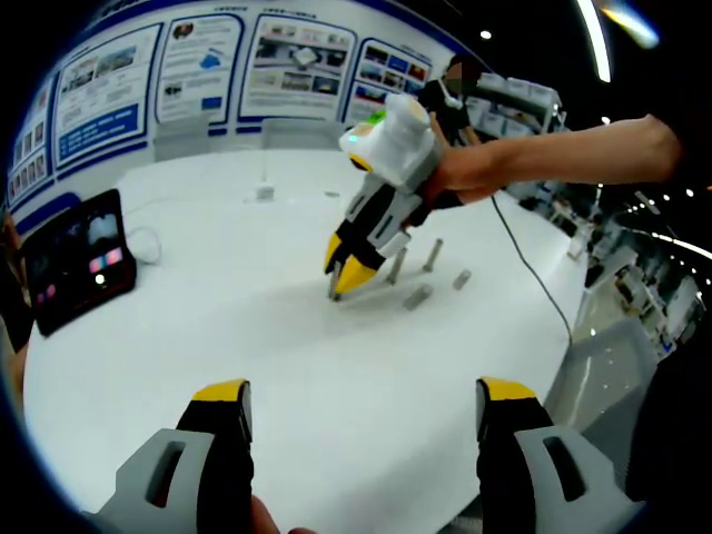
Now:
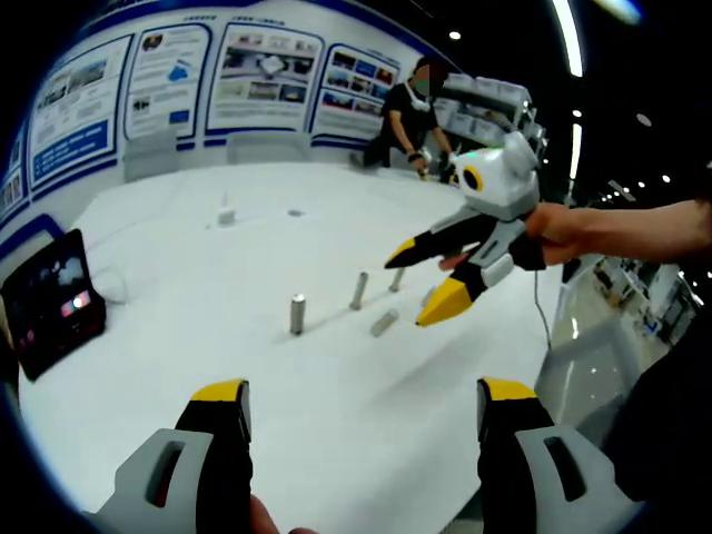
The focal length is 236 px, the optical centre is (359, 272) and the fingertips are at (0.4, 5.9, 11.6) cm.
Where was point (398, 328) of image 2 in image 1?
[431, 304]
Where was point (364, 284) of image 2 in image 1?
[401, 260]
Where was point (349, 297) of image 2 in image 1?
[386, 271]
